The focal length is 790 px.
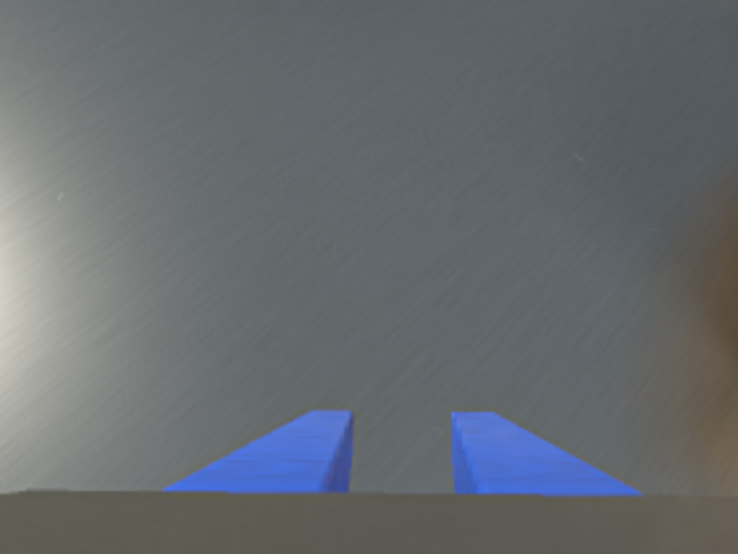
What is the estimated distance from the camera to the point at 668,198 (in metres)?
0.216

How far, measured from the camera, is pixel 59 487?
17.1cm

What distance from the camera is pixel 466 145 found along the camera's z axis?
0.223m

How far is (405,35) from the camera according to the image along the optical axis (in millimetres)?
246
